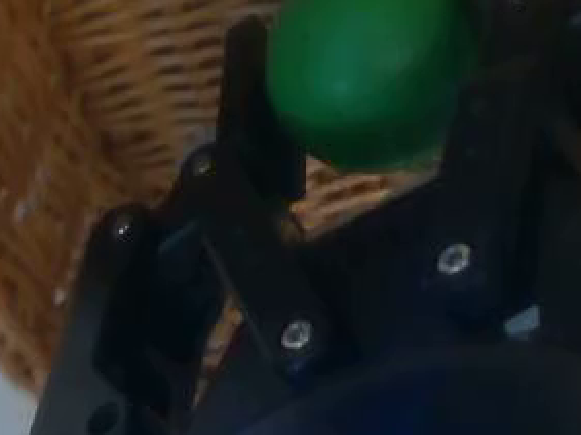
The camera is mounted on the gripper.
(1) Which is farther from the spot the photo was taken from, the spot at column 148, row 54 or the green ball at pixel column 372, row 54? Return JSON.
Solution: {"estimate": "spot at column 148, row 54"}
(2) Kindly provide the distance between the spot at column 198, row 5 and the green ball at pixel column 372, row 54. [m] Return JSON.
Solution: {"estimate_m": 0.108}
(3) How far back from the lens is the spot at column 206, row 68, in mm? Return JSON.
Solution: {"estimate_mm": 305}
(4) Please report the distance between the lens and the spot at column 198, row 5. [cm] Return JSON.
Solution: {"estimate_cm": 29.5}
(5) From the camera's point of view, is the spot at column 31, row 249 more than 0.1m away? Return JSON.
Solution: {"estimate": true}
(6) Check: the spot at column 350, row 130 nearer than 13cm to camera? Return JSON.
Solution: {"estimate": false}
